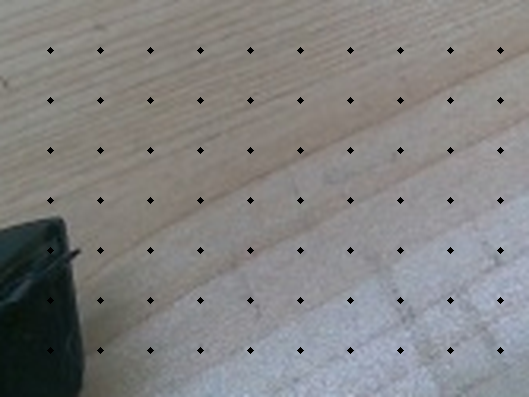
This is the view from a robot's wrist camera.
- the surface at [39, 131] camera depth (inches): 4.8
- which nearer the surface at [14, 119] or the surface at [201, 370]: surface at [201, 370]
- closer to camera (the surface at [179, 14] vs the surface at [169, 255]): surface at [169, 255]
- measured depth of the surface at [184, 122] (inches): 4.7
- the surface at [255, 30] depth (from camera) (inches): 5.0
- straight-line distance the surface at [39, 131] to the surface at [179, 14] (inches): 1.3
